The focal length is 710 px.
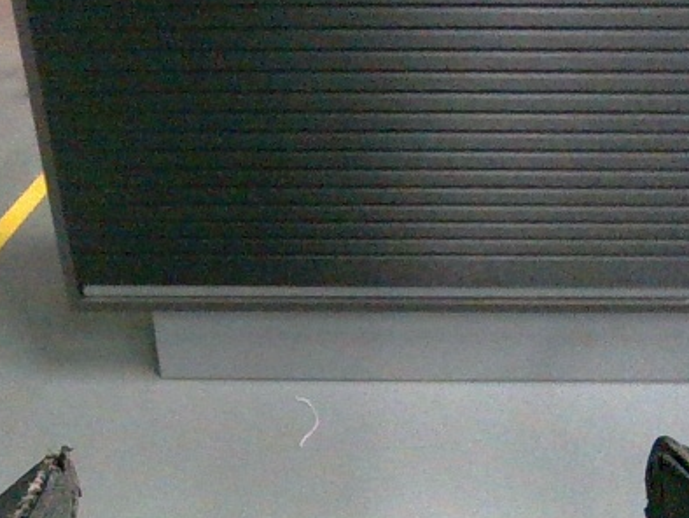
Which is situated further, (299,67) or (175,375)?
(175,375)

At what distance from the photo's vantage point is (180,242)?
87.2 centimetres

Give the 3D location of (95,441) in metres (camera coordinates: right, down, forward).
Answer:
(-0.330, 0.242, 0.891)

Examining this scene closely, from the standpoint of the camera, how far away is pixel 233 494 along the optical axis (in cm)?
82.4

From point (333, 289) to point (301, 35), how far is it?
314 mm

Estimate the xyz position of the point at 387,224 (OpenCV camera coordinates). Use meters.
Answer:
(0.052, -0.042, 0.875)

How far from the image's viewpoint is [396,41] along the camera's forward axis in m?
0.78

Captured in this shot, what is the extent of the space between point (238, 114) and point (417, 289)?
31.6 centimetres

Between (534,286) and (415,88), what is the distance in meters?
0.30

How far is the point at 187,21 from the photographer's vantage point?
2.493ft

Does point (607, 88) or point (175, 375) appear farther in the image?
point (175, 375)

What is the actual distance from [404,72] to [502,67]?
108 millimetres

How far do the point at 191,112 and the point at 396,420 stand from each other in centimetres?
48.7

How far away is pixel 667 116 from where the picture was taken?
83.4cm

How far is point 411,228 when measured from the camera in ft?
2.88

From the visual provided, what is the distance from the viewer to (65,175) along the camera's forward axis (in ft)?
2.73

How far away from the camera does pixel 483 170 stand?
2.790 ft

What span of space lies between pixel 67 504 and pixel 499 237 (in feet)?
2.73

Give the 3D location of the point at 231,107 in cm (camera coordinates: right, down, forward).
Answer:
(-12.9, -17.2, 80.2)

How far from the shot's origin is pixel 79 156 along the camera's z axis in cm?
81.9
